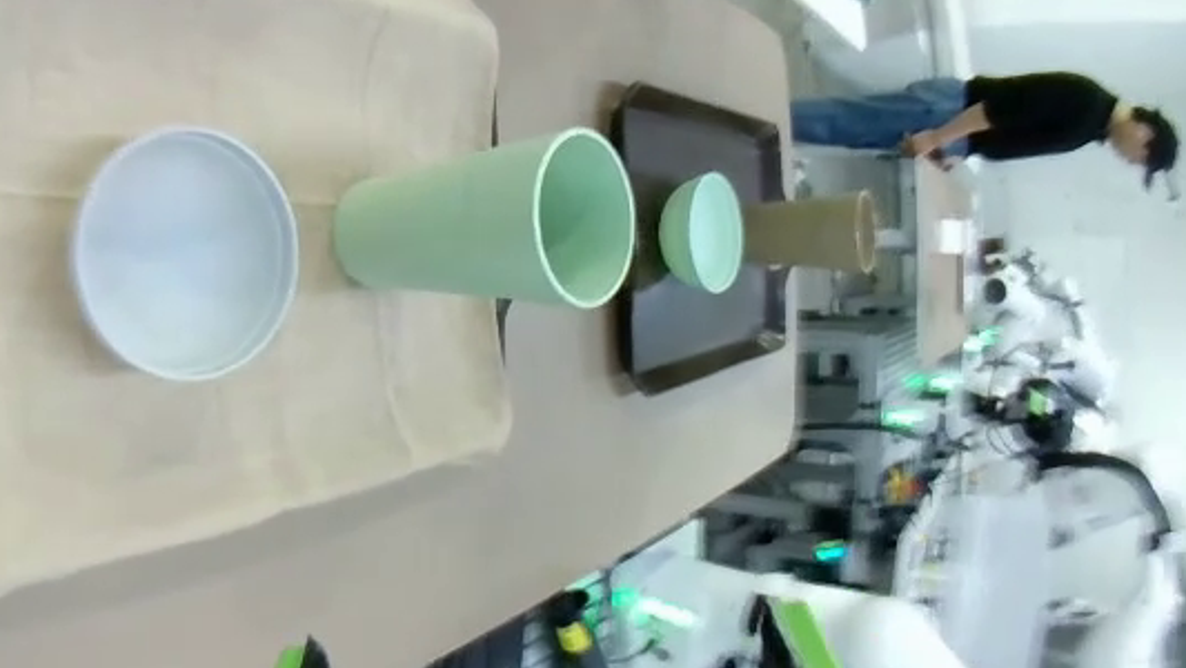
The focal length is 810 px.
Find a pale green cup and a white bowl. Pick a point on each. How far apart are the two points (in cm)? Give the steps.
Pale green cup: pixel (481, 221), depth ≈ 39.4 cm
White bowl: pixel (188, 252), depth ≈ 39.8 cm
Offset in the image plane ≈ 15.3 cm
Depth offset = 39.8 - 39.4 = 0.4 cm
Straight-line distance = √(offset in the image plane² + depth offset²) = √(15.3² + 0.4²) = 15.3 cm
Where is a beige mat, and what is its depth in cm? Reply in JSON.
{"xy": [16, 18], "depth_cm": 32.0}
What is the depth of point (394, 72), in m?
0.530
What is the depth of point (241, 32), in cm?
43.2
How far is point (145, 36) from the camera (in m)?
0.382
